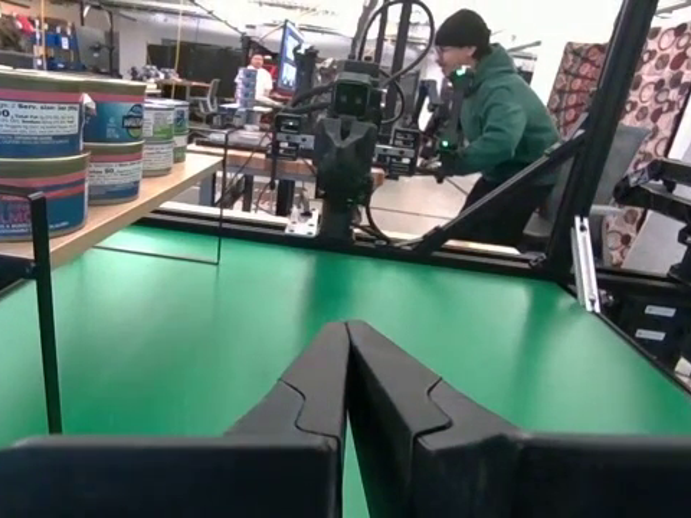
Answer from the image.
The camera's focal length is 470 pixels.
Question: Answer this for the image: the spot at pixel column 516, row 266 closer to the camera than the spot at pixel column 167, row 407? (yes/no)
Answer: no

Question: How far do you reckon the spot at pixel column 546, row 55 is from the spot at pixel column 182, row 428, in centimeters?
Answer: 356.4 cm

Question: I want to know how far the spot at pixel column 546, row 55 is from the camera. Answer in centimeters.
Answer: 322.9 cm

